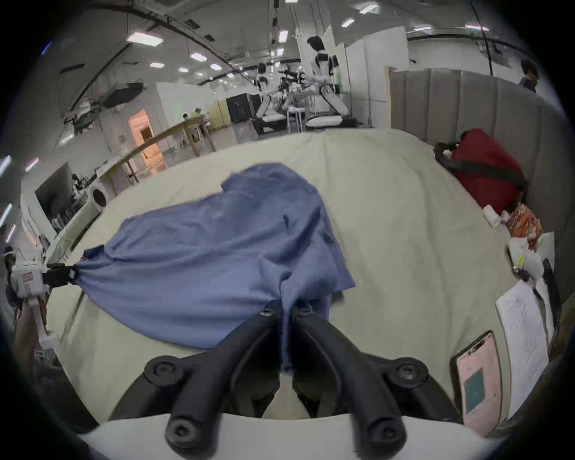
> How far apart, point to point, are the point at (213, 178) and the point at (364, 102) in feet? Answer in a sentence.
The vector from the point at (213, 178) to the point at (364, 102) has a length of 10.7 feet.
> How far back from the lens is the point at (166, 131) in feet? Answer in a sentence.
The picture puts the point at (166, 131) at a depth of 4.1 feet.
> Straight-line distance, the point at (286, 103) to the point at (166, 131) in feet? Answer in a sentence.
The vector from the point at (286, 103) to the point at (166, 131) has a length of 11.9 feet.
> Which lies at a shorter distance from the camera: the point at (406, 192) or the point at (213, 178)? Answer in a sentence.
Of the point at (406, 192) and the point at (213, 178), nearest the camera position is the point at (406, 192).
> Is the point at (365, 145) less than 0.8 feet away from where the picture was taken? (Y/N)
N
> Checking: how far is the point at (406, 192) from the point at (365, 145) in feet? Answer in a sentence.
The point at (406, 192) and the point at (365, 145) sit about 1.1 feet from each other.
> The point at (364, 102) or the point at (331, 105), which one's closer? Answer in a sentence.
Between the point at (331, 105) and the point at (364, 102), the lens is nearest to the point at (331, 105).
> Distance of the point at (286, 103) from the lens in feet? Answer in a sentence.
The point at (286, 103) appears at a camera distance of 12.2 feet.
